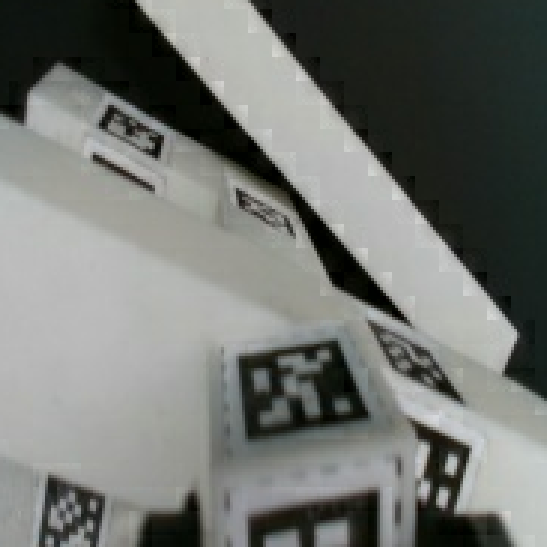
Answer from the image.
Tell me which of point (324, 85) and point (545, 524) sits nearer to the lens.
point (545, 524)
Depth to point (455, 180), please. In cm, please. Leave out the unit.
19.8
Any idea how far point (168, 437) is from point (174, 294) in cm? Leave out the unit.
1.8
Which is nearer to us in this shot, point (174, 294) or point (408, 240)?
point (174, 294)
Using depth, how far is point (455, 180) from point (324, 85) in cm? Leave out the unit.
6.0
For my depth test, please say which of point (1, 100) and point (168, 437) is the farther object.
point (1, 100)
